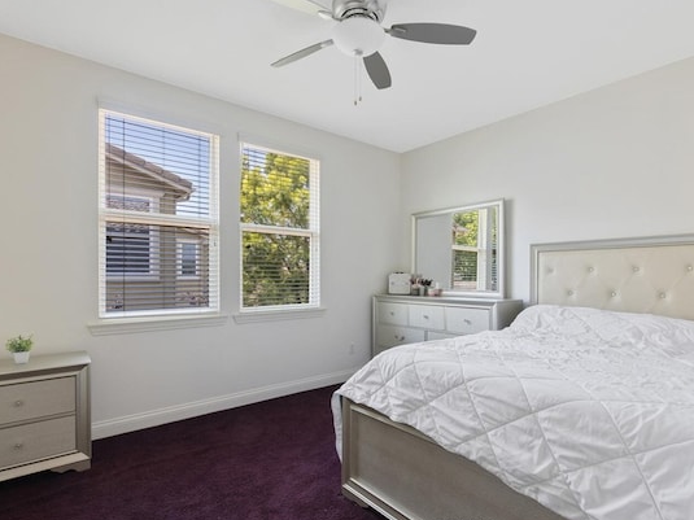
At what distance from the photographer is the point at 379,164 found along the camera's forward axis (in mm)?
4306

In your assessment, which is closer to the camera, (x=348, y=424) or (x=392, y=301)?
(x=348, y=424)

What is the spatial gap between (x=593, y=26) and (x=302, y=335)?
3119 millimetres

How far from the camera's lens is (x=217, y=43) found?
7.79 feet

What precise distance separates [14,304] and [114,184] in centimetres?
97

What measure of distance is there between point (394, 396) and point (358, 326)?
240 centimetres

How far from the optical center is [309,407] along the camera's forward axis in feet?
10.4

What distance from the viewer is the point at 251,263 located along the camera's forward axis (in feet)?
11.1

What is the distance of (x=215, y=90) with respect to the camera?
3006 millimetres

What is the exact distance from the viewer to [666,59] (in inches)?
97.3

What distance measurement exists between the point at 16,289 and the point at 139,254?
715 mm

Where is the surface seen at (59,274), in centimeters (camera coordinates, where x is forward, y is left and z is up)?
(247, 186, -9)

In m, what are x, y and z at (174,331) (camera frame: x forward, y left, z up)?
(2.92, 1.32, -0.55)

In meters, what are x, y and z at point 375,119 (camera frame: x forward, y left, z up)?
(3.53, -0.27, 1.30)

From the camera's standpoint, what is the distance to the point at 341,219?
3.95m

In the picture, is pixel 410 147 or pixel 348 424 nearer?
pixel 348 424

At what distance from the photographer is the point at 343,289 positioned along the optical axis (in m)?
3.94

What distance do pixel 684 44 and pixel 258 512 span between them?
11.8ft

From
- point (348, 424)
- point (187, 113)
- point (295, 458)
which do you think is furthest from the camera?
point (187, 113)

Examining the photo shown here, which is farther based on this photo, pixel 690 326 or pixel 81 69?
pixel 81 69

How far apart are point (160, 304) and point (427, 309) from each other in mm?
2279

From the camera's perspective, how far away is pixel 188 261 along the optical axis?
3.04 meters

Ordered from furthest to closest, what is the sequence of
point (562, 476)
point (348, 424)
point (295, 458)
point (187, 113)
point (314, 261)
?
point (314, 261) > point (187, 113) > point (295, 458) > point (348, 424) > point (562, 476)
